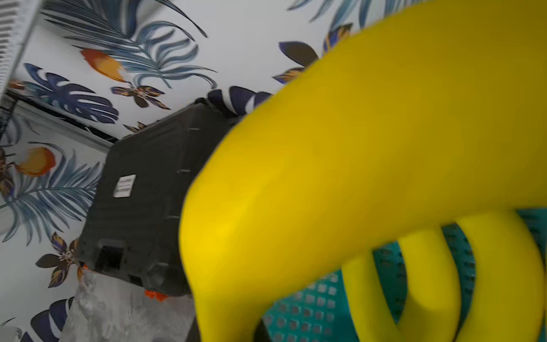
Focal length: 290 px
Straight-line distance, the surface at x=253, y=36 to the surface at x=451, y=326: 30.9cm.
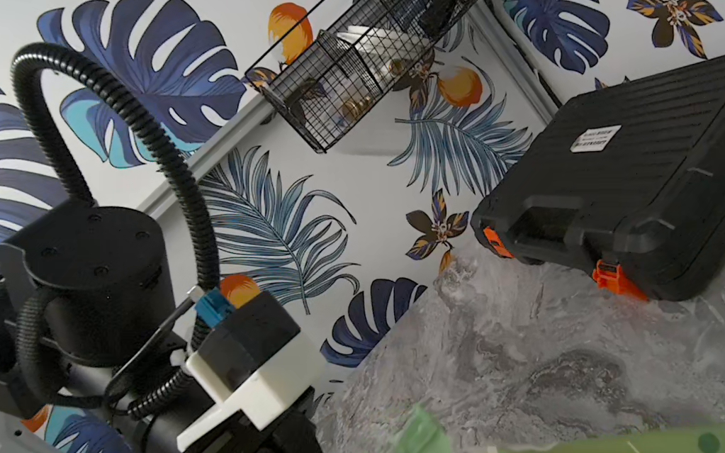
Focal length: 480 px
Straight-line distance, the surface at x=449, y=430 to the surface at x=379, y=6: 58.5cm.
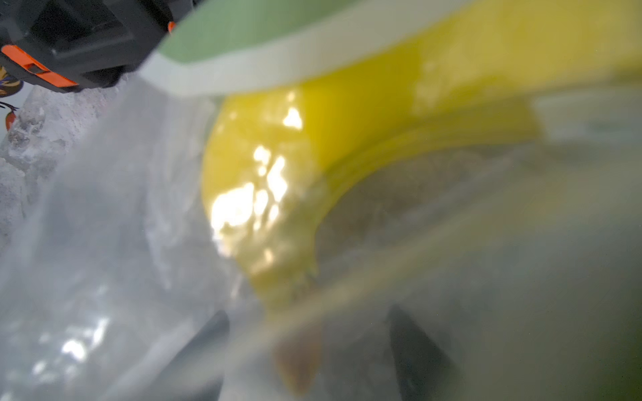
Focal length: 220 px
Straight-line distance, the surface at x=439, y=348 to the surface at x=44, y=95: 50.6cm.
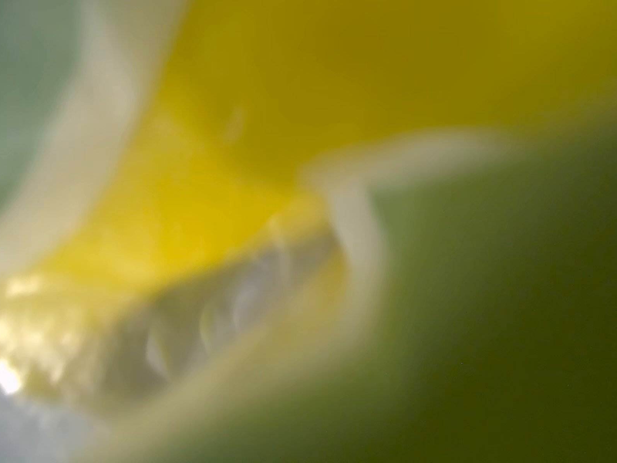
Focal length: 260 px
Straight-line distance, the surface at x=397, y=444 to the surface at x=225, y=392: 8.3cm.
